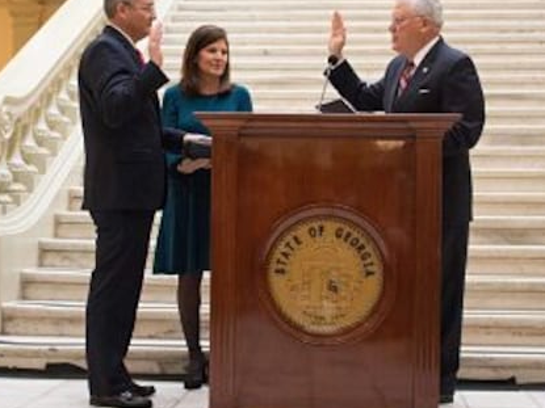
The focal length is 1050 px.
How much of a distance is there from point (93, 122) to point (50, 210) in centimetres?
193

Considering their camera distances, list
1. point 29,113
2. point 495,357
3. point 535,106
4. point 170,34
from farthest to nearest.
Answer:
1. point 170,34
2. point 535,106
3. point 29,113
4. point 495,357

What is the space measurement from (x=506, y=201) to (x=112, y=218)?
280 centimetres

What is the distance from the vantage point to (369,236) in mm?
3602

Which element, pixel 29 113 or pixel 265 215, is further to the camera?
pixel 29 113

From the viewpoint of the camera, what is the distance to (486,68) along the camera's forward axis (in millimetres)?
7969

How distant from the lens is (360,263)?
3607 millimetres

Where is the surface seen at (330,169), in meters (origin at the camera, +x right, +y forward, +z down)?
(0.20, 3.62, -0.12)

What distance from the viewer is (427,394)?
3614mm

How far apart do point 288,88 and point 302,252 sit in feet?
14.0

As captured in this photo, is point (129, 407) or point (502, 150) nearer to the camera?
point (129, 407)

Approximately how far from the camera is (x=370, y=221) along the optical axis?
3601 mm

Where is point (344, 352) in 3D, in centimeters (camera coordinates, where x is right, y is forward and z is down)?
(25, 363, 51)

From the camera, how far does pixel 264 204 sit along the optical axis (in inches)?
142

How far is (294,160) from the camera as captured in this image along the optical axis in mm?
3613

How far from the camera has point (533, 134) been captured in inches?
269

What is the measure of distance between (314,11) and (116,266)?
19.5 ft

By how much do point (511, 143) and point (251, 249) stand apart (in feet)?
11.8

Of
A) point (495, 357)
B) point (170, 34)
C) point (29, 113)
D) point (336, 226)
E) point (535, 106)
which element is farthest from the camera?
point (170, 34)

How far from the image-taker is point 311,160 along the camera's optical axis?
3.61 m

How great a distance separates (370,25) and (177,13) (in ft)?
5.86

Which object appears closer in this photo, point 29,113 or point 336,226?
point 336,226

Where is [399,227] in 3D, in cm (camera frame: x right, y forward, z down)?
(44, 361, 8)
